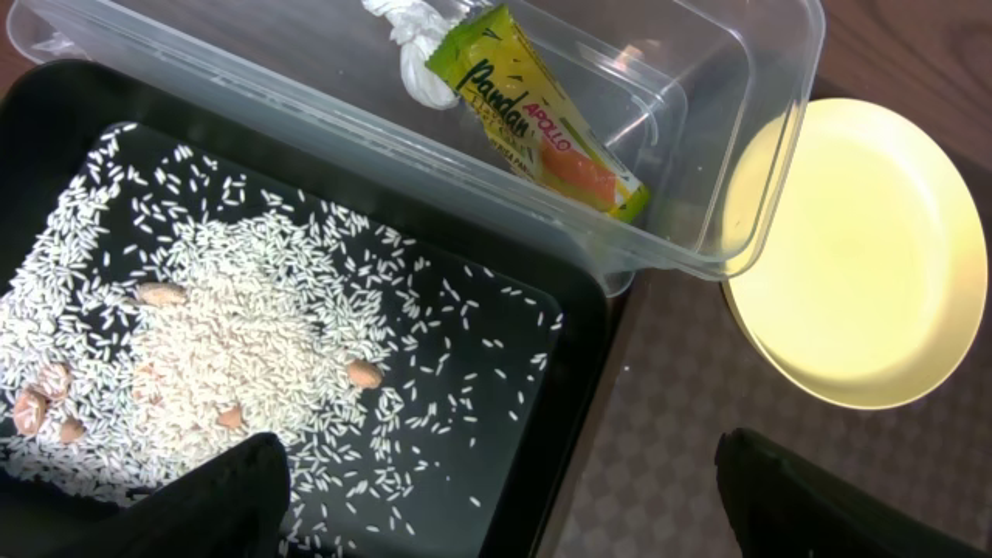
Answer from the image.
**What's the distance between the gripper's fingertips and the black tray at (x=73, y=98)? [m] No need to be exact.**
Approx. 0.25 meters.

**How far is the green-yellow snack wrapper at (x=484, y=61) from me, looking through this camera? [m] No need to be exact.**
Approx. 0.23 meters.

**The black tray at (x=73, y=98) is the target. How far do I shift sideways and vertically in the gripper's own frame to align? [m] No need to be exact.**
0.19 meters left, 0.05 meters up.

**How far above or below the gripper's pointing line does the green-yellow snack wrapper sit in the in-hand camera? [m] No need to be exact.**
0.06 meters up.

